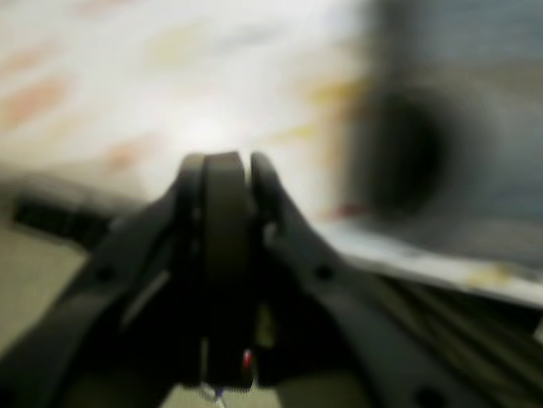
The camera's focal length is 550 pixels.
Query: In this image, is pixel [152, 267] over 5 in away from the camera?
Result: no
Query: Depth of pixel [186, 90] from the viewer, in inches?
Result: about 6.2 in
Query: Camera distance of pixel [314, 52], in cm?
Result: about 17.1 cm
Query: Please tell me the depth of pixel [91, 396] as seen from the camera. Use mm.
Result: about 70 mm
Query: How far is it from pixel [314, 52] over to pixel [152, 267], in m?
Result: about 0.104 m
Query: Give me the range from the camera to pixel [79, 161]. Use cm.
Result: about 14.3 cm
